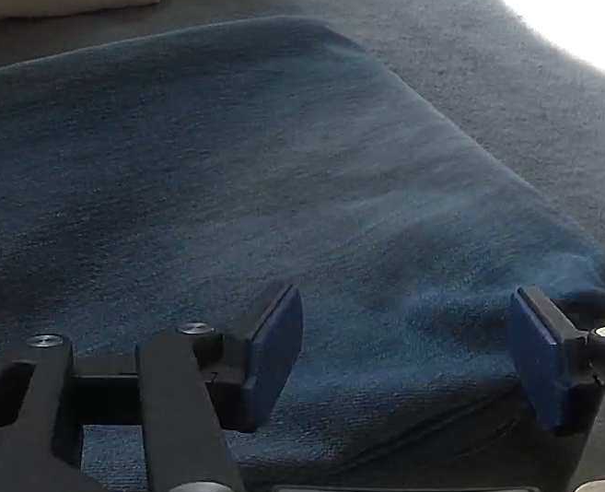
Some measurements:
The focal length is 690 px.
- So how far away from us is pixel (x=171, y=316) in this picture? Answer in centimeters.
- 20.9 cm
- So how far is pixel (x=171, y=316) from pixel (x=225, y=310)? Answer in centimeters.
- 1.7 cm
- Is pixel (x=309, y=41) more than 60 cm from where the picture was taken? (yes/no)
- no
